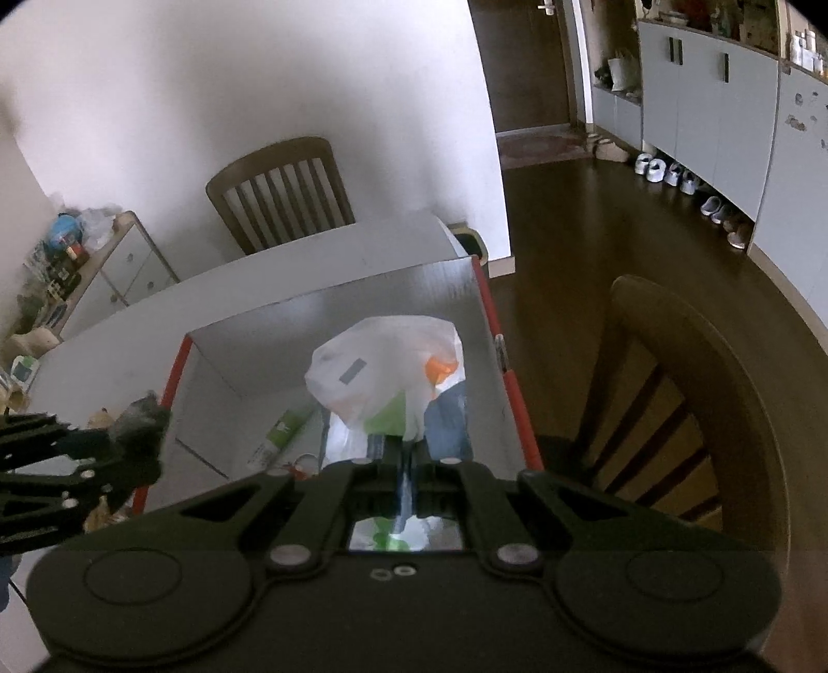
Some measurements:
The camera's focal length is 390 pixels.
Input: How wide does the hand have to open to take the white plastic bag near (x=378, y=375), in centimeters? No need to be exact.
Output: 6
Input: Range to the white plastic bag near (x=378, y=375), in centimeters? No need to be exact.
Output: 14
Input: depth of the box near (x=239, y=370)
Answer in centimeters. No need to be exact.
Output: 37
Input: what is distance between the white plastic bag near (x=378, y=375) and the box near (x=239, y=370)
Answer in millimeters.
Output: 283
